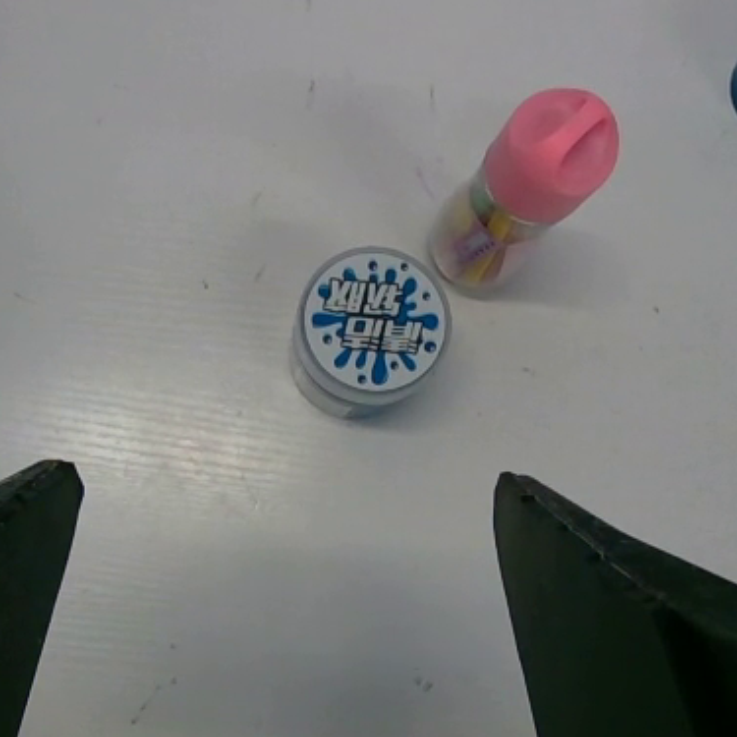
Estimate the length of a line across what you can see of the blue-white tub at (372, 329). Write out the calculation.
Real span ≈ 6.0 cm
Edge pixels: (298, 316), (441, 351)
Apparent span = √((441 - 298)² + (351 - 316)²) = 147 px
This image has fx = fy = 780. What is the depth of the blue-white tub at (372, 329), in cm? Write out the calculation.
Depth = focal length × real span / apparent span = 780 × 6.0 / 147 = 31.8 cm
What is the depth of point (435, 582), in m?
0.37
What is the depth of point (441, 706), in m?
0.36
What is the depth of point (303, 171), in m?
0.40
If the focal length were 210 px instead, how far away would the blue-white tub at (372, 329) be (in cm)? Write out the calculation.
Depth = focal length × real span / apparent span = 210 × 6.0 / 147 = 8.6 cm
